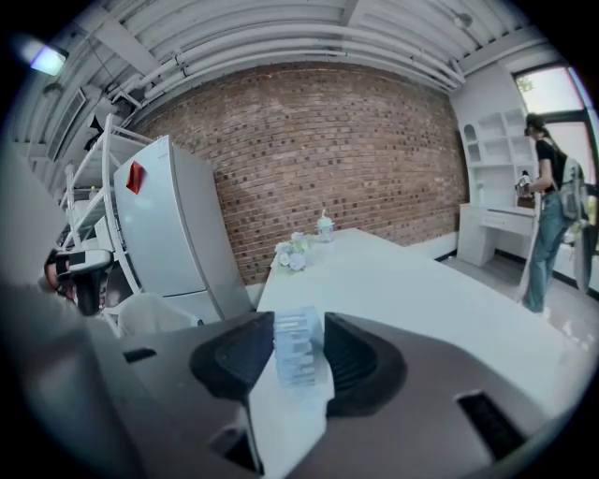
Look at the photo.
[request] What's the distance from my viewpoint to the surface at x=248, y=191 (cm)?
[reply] 113.2 centimeters
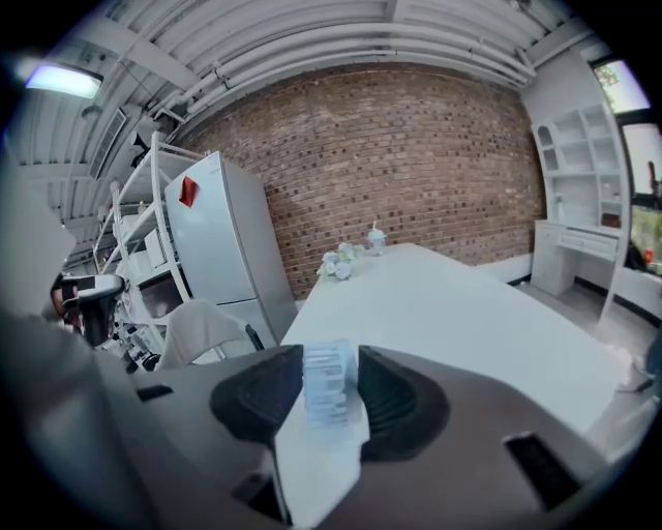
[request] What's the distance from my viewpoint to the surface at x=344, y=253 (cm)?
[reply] 62.4 centimeters
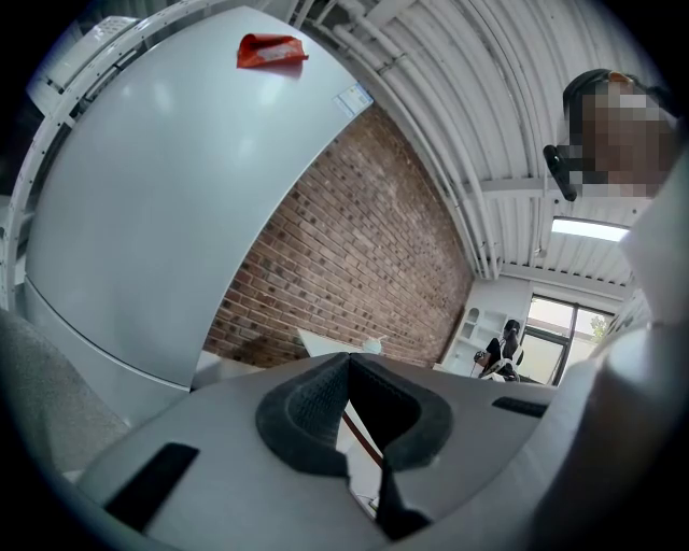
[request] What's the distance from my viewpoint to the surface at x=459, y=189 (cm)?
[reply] 138.2 centimeters
